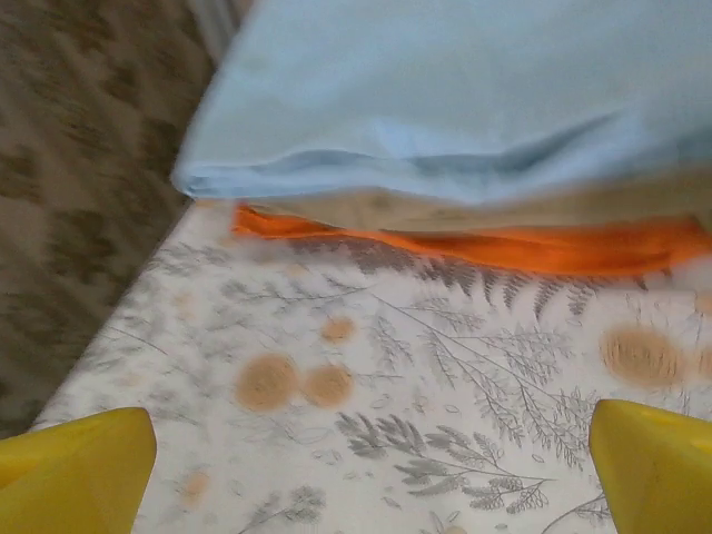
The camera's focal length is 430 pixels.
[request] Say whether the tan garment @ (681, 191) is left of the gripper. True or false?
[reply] False.
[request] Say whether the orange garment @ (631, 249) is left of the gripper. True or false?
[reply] False.
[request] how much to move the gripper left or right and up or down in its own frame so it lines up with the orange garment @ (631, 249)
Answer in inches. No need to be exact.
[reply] 6 inches to the right, 1 inch down.
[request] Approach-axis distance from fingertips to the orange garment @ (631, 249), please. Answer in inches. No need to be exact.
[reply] About 6 inches.
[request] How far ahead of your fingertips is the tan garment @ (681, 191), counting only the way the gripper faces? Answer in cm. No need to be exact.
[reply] About 13 centimetres.
